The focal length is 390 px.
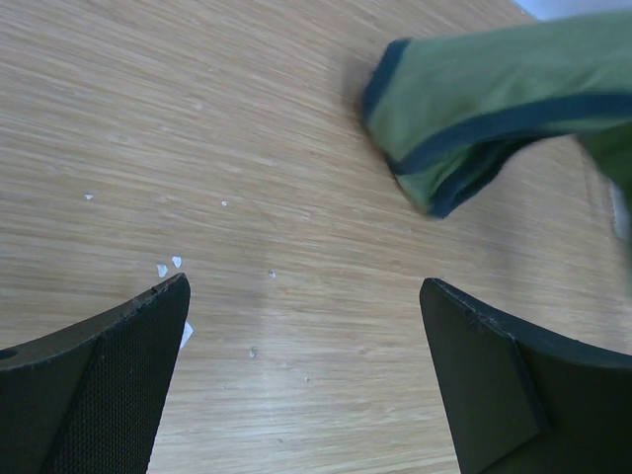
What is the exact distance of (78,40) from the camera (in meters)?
0.239

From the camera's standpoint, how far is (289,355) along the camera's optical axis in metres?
0.268

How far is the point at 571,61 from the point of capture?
240mm

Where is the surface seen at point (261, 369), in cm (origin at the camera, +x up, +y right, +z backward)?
(-8.6, -3.7, -25.6)

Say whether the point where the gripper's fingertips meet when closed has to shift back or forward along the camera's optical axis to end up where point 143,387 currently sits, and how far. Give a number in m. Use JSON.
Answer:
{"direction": "back", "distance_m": 0.041}

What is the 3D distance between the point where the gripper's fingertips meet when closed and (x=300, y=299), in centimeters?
13.5

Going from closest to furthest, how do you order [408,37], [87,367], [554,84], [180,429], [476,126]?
[87,367] < [180,429] < [554,84] < [476,126] < [408,37]

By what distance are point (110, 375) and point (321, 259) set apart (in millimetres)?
214

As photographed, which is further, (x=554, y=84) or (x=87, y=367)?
(x=554, y=84)

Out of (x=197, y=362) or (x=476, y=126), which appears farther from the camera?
(x=476, y=126)

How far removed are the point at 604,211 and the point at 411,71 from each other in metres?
0.444

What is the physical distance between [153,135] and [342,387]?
8.61 inches

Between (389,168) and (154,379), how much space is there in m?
0.286

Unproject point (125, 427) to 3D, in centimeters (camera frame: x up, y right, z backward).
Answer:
(-4.8, -4.9, -9.8)

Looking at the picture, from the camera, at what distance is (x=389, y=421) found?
11.76 inches

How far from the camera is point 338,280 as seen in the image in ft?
0.989

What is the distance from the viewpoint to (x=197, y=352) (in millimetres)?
238

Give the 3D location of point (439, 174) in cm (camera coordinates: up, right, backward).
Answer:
(5.7, 10.9, -34.2)

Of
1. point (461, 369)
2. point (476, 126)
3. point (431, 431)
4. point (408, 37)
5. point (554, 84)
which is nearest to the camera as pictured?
point (461, 369)

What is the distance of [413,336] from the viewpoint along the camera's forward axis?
1.080 feet

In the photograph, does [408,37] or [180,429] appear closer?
[180,429]

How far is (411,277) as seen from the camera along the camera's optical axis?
34.1cm

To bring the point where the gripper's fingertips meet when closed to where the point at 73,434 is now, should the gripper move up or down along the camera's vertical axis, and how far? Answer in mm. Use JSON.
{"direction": "down", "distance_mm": 21}

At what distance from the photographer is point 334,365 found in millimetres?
285

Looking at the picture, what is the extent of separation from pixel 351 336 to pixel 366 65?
251mm

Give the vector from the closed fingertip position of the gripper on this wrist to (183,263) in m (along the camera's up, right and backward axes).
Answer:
(0.003, -0.081, -0.095)

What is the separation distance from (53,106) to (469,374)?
25.7cm
